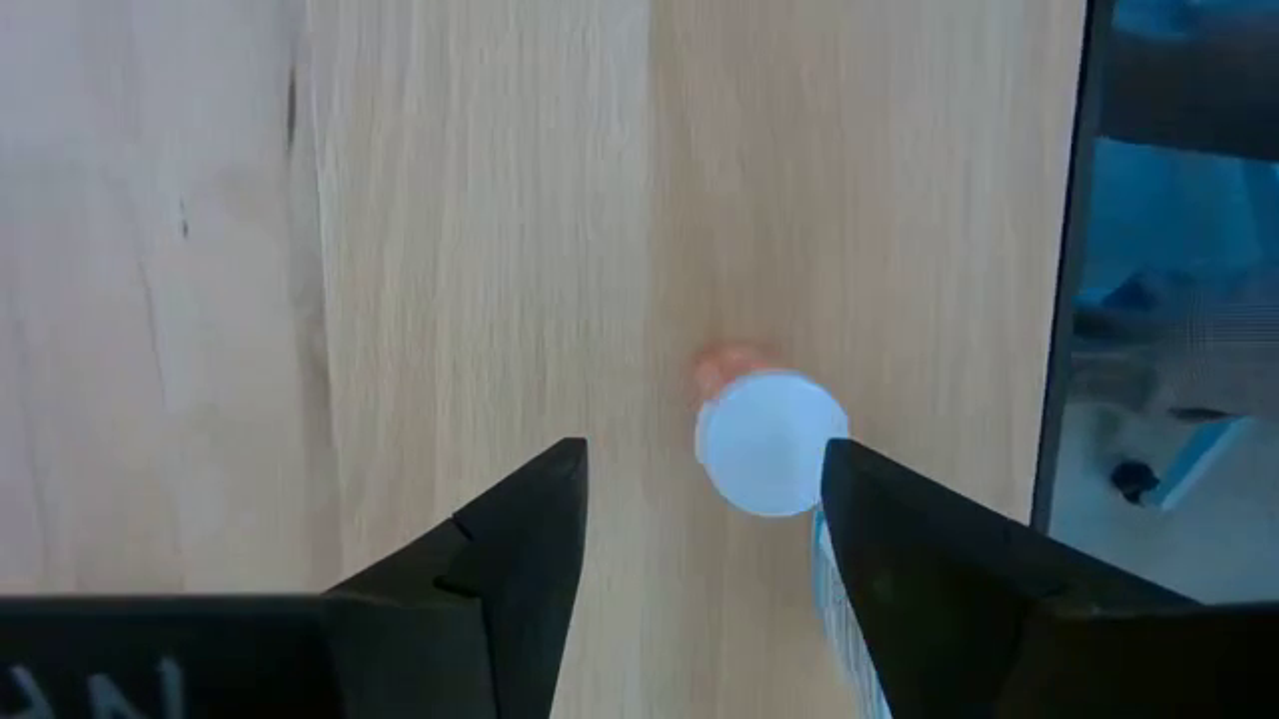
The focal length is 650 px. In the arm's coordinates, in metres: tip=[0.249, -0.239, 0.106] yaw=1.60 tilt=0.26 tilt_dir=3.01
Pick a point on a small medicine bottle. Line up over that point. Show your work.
Small medicine bottle: pixel (770, 444)
Spot straight below the gripper: (699, 466)
Gap right in the picture ≈ 0.013 m
Gap up in the picture ≈ 0.004 m
Picture right, in the arm's axes = (cos(yaw), sin(yaw)) = (cos(1.60), sin(1.60)) = (-0.029, 1.000)
Picture up, in the arm's axes = (-sin(yaw), cos(yaw)) = (-1.000, -0.029)
Move = gap right × picture right + gap up × picture up = 0.013 × (-0.029, 1.000) + 0.004 × (-1.000, -0.029) = (-0.004, 0.013) m
Goal = tip + move = (0.249, -0.239) + (-0.004, 0.013) = (0.245, -0.226) m
Distance to move = √((-0.004)² + 0.013²) = 0.014 m
Lined up already (within 0.02 m)? 0.014 < 0.02, so yes
